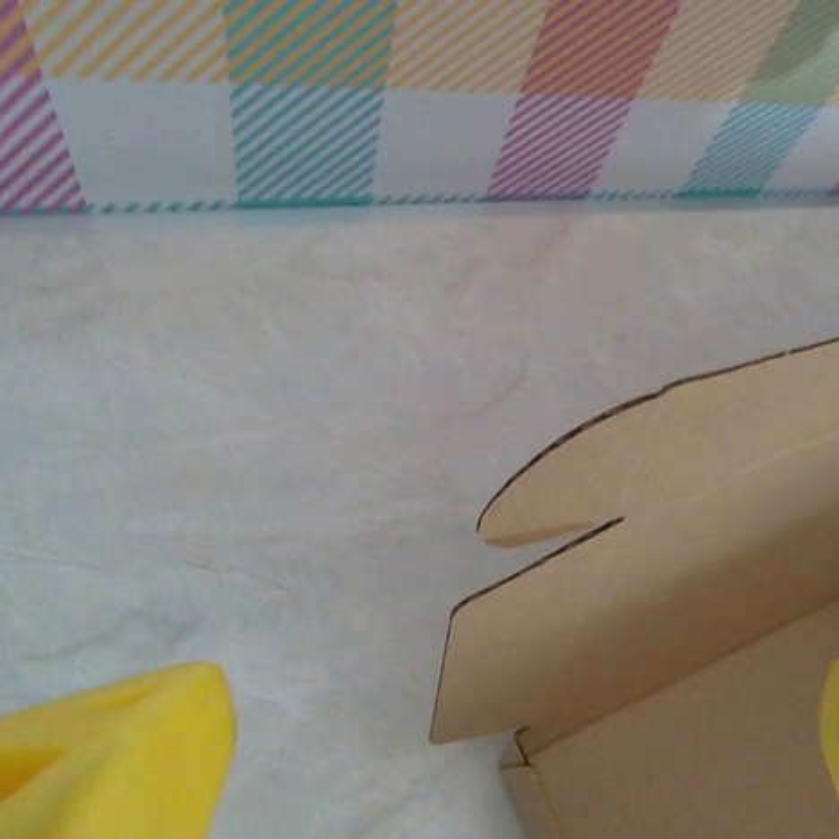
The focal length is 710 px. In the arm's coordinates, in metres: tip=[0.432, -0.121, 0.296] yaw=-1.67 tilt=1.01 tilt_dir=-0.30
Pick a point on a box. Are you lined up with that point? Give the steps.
Box: at (752, 502)
Spot straight below the gripper: (346, 795)
Offset right in the picture ≈ 0.108 m
Offset up in the picture ≈ 0.081 m
Picture right, in the arm's axes = (cos(yaw), sin(yaw)) = (cos(-1.67), sin(-1.67)) = (-0.099, -0.995)
Picture up, in the arm's axes = (-sin(yaw), cos(yaw)) = (0.995, -0.099)
Move = offset right · picture right + offset up · picture up = 0.108 · (-0.099, -0.995) + 0.081 · (0.995, -0.099) = (0.070, -0.115) m
Goal = tip + move = (0.432, -0.121) + (0.070, -0.115) = (0.502, -0.236) m
Length of the move = √(0.070² + (-0.115)²) = 0.135 m
Lined up (within 0.02 m)? 0.135 ≥ 0.02, so no
